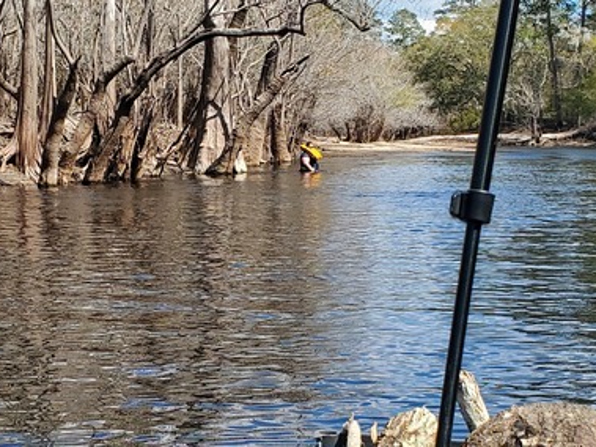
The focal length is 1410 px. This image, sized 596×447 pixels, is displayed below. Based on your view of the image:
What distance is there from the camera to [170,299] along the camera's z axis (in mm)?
11390

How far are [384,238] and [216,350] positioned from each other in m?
9.16

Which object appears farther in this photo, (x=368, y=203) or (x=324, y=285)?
(x=368, y=203)

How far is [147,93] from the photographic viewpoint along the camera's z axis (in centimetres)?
3681

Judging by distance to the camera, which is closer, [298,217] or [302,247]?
[302,247]

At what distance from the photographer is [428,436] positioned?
482 cm

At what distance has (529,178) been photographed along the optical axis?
36735 millimetres

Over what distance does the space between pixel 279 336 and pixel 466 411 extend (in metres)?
4.16

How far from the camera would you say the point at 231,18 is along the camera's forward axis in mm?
41379

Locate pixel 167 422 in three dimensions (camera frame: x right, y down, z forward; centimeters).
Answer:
(-60, 91, 646)

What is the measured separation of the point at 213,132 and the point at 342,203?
1721cm

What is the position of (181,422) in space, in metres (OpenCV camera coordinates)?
(-0.53, 0.91, 6.46)

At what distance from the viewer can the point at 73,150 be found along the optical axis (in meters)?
32.3

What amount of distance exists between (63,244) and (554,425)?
12928mm

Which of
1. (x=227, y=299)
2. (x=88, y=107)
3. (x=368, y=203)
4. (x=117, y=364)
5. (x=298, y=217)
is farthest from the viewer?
(x=88, y=107)

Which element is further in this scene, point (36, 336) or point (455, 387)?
point (36, 336)

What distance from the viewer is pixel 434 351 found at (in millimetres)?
8688

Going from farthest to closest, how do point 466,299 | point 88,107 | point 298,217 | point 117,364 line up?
point 88,107 > point 298,217 > point 117,364 > point 466,299

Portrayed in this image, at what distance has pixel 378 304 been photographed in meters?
11.1

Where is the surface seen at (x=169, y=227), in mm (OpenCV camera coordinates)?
(-1792, 55, 19550)

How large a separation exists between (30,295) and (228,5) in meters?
29.4

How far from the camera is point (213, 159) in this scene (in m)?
41.3

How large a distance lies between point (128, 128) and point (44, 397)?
26913mm
